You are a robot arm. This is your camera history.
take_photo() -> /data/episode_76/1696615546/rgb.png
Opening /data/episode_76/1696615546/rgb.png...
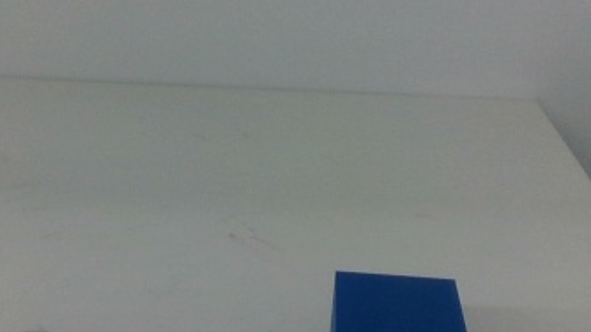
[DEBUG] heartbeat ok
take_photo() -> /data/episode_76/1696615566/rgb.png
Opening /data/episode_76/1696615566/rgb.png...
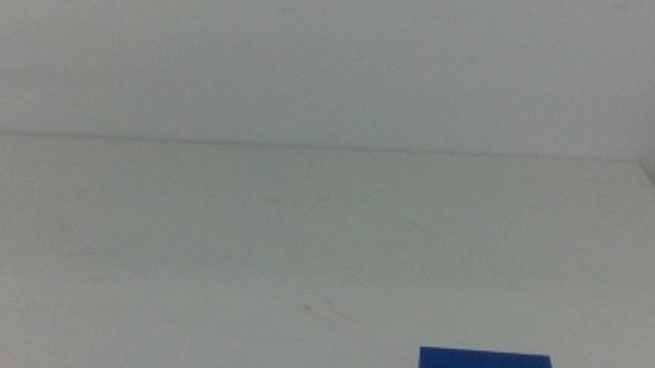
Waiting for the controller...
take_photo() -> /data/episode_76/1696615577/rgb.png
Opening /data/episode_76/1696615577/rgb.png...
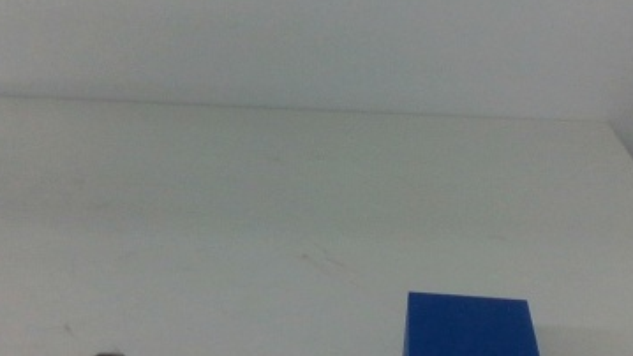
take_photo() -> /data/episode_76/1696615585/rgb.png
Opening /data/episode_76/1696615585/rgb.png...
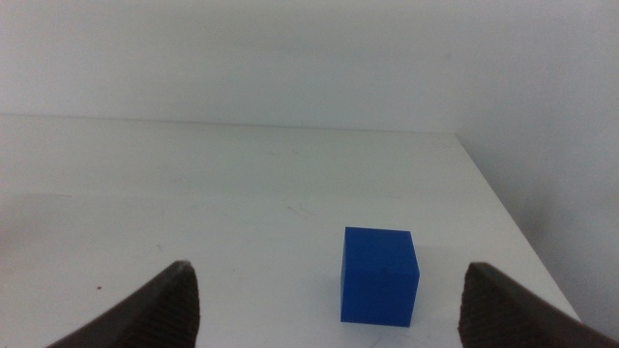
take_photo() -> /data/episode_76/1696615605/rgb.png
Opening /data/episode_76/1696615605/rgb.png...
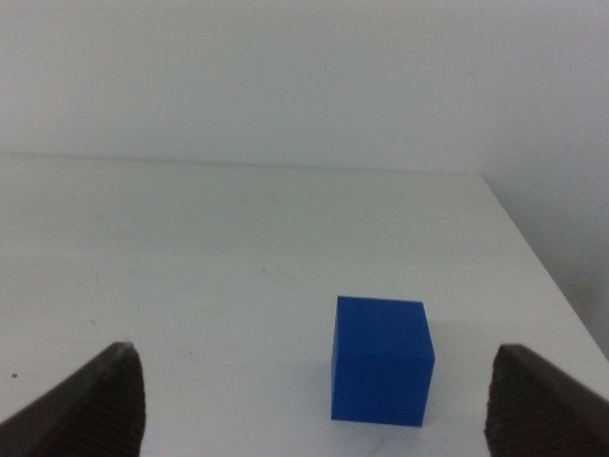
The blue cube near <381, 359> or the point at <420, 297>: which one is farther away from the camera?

The point at <420, 297>, I'd say.

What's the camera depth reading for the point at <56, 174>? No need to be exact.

60 cm, roughly.

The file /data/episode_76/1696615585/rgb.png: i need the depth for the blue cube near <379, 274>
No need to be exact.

Roughly 29 cm.

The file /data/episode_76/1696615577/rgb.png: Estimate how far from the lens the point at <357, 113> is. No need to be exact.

Maybe 65 cm.

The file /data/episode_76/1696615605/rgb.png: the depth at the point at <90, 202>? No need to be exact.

Its depth is about 54 cm.

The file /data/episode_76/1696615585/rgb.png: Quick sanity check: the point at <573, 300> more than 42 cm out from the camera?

yep

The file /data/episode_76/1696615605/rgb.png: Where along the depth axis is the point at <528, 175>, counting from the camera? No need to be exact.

Estimated at 66 cm.

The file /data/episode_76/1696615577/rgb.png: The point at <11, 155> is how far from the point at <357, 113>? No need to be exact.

The distance is about 26 cm.

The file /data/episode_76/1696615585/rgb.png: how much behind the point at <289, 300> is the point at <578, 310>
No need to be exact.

Close to 22 cm.

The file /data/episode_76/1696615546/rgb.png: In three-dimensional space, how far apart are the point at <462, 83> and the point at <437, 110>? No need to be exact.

About 4 cm, straight-line.

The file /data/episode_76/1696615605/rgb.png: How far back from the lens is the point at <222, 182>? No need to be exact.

The camera is 60 cm from the point at <222, 182>.

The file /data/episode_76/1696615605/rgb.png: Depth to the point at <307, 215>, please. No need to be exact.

Close to 54 cm.

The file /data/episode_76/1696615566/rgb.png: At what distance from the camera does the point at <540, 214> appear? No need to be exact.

Estimated at 56 cm.

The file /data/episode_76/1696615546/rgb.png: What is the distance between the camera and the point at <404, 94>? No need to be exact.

Its depth is about 66 cm.

